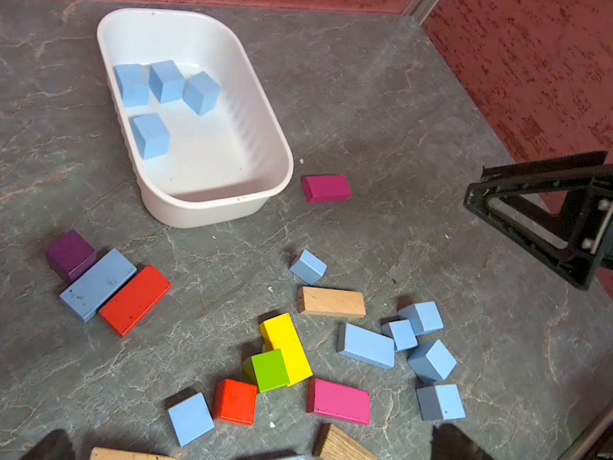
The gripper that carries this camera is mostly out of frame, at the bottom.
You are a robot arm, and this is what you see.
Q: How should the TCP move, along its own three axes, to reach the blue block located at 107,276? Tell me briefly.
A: Move 12.9cm to the left, 8.6cm down and 21.3cm forward.
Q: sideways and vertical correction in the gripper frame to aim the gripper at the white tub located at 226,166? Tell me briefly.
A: The gripper should go 3.1cm to the left and 3.7cm down.
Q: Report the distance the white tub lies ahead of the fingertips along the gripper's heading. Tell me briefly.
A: About 36.5cm, forward only.
